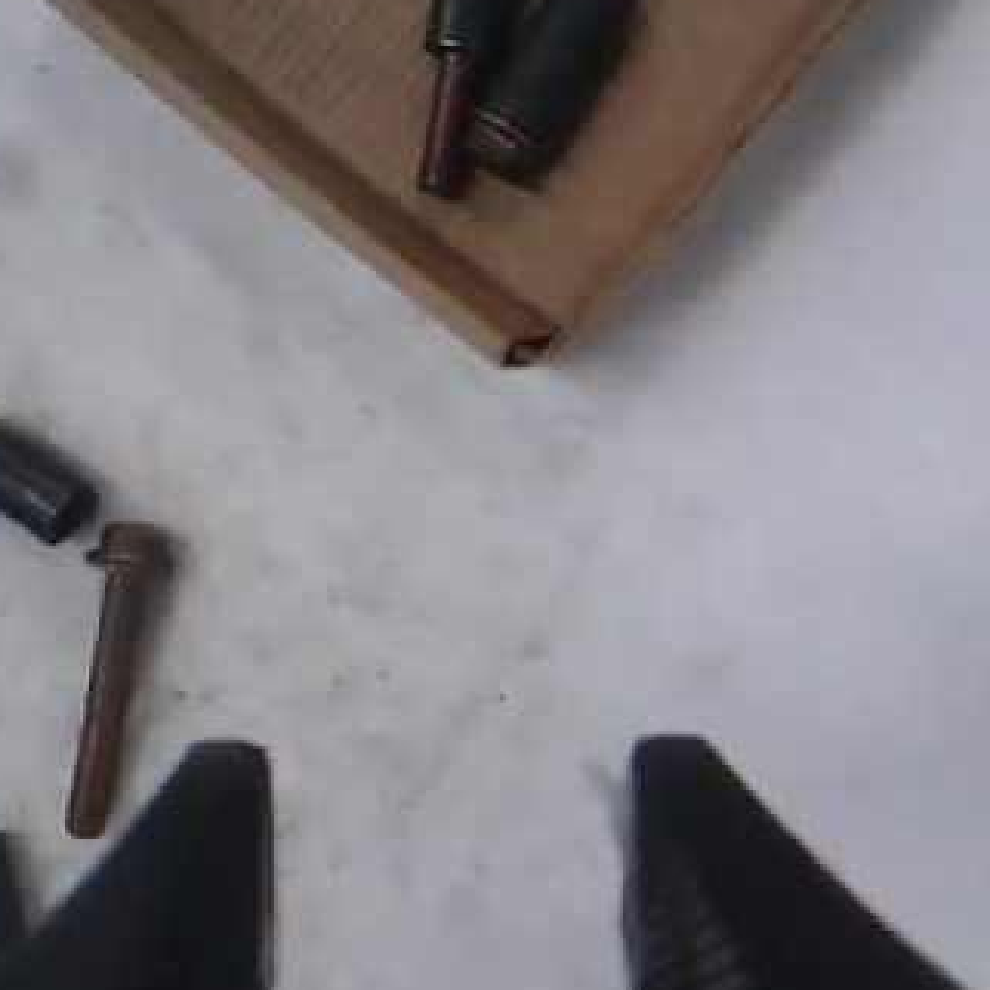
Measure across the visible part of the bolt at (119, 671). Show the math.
Actual size ≈ 7.1 cm
Edges: (105, 821), (134, 523)
Size in the image = √((134 - 105)² + (821 - 523)²) = 299 px
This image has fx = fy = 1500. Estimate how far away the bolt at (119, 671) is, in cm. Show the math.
Distance = focal length · actual size / size in the image = 1500 · 7.1 / 299 = 35.6 cm
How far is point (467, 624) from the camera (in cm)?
34.1
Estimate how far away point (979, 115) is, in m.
0.32
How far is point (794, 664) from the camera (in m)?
0.33
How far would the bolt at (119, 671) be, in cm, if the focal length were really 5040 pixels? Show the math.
Distance = focal length · actual size / size in the image = 5040 · 7.1 / 299 = 119.7 cm
